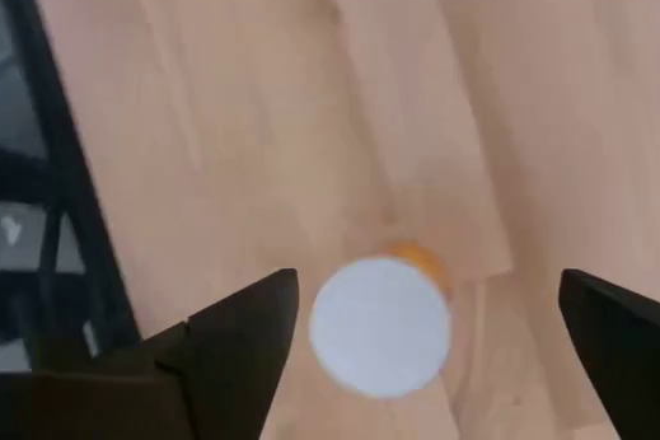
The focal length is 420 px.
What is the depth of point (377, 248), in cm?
19.4
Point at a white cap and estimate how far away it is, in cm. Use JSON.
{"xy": [378, 326], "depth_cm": 12.7}
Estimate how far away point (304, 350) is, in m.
0.202
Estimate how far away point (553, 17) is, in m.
0.176
